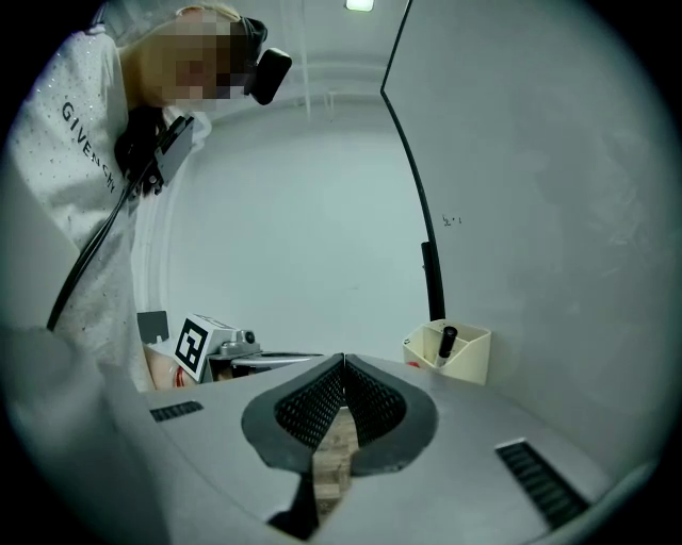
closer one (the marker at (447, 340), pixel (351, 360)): pixel (351, 360)
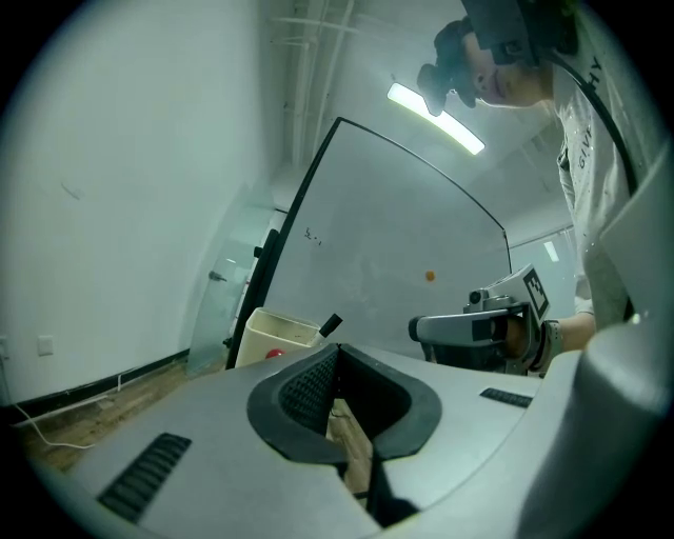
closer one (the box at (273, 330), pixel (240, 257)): box at (273, 330)
